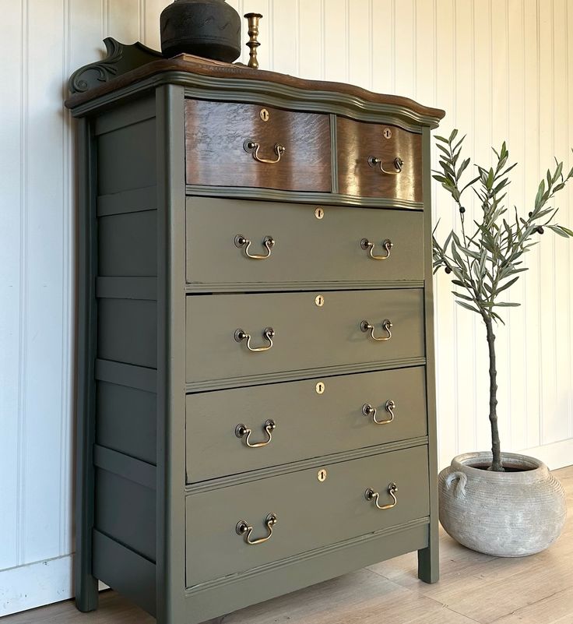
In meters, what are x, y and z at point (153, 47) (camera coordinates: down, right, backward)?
(-0.79, -0.40, -2.18)

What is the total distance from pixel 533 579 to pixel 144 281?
4.81 feet

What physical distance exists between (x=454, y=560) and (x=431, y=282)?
92cm

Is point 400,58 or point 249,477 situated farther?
point 400,58

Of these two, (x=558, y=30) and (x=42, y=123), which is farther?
(x=558, y=30)

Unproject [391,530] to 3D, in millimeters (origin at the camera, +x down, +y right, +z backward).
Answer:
(617, 296, -2066)

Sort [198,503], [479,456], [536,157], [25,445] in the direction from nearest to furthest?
[198,503]
[25,445]
[479,456]
[536,157]

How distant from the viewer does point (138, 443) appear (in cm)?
179

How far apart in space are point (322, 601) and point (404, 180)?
1.20m

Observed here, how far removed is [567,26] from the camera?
3.41 m

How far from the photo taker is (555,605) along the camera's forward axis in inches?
79.4

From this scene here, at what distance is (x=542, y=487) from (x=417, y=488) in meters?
0.50

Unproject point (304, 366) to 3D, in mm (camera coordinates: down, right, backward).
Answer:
(139, 45, -1865)

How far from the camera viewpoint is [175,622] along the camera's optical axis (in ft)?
5.45

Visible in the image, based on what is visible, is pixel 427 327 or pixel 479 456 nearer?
pixel 427 327

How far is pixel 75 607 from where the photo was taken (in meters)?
2.00

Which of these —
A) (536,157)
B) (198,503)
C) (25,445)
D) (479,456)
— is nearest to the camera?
(198,503)

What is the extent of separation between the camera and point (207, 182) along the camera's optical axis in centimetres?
168

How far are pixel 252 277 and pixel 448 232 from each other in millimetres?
1435

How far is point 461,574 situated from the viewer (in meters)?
2.24

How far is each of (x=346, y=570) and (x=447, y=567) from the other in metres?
0.48

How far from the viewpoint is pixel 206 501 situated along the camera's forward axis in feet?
5.59

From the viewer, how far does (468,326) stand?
305cm
